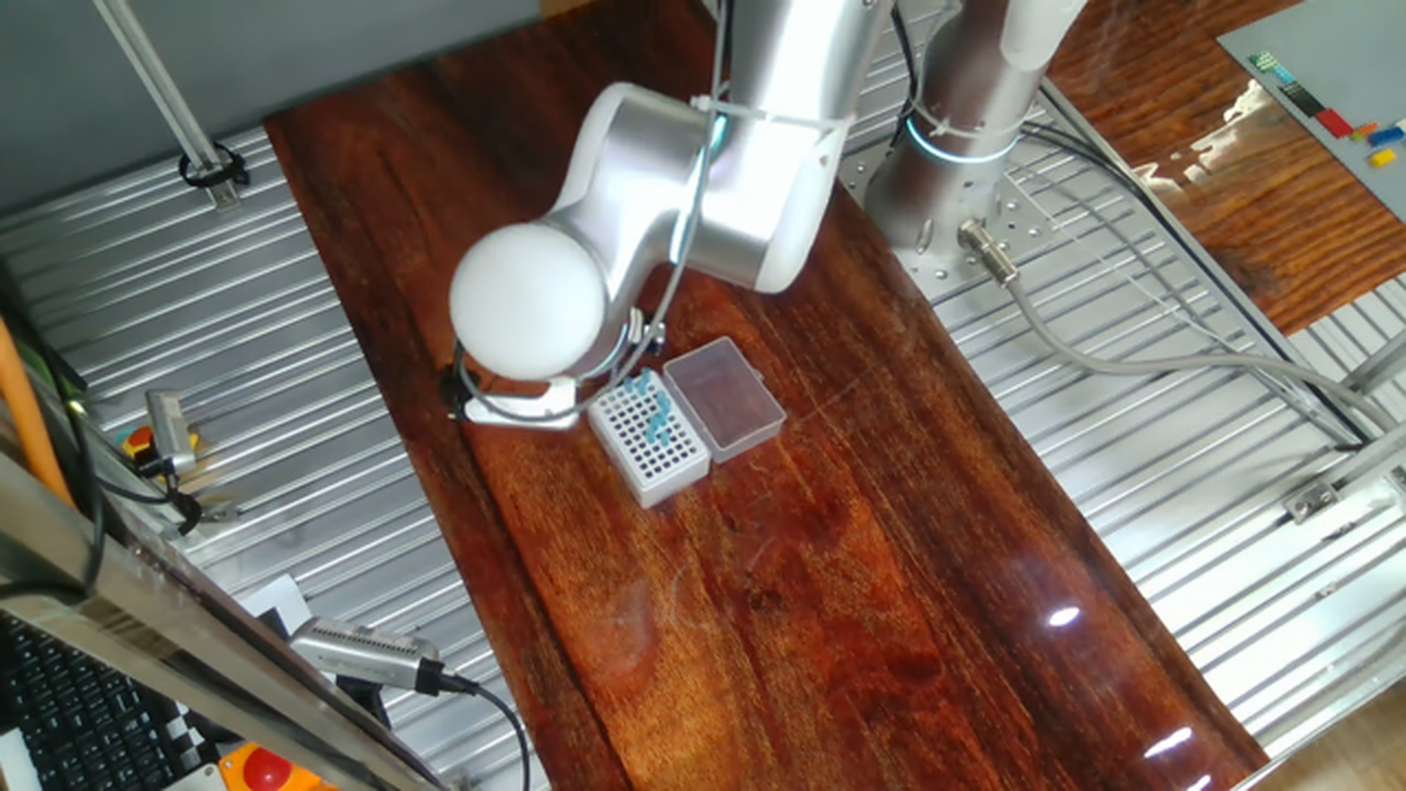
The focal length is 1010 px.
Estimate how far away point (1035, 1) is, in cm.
87.5
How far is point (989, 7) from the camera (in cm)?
91.1
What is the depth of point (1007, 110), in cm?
101.8
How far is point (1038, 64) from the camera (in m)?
0.975
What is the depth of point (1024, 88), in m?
0.998
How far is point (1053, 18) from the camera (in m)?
0.909
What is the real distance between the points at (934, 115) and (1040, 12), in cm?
17.8
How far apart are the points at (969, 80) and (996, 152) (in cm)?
11.2
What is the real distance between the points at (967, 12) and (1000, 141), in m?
0.163
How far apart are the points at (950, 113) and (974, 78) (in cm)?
5.4
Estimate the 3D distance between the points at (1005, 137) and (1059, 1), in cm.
18.5
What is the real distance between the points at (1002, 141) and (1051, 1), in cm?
19.8
